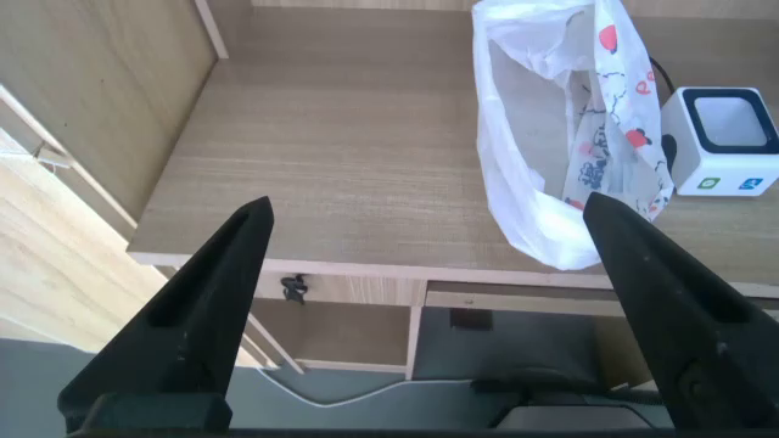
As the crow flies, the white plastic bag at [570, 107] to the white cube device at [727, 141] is 17.0 cm.
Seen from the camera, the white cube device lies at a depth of 43.0 cm.
